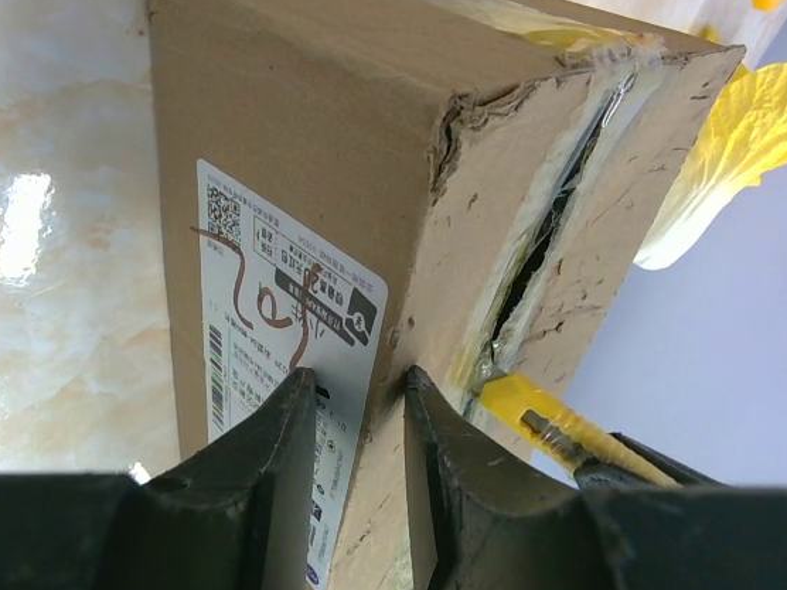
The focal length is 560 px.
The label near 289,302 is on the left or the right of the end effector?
left

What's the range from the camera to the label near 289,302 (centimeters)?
about 14.2 centimeters

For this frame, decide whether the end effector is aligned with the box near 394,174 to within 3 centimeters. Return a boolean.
false

